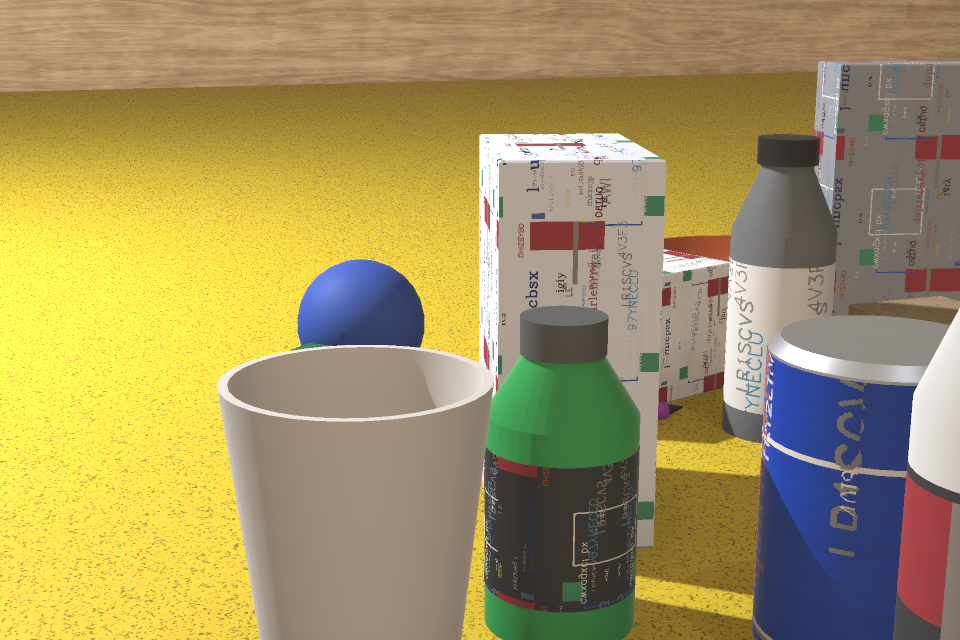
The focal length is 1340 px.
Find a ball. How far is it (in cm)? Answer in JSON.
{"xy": [361, 307], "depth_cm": 72.9}
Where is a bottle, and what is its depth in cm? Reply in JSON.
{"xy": [774, 270], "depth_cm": 65.0}
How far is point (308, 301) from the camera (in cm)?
74.4
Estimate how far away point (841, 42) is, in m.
4.06
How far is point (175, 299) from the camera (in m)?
0.99
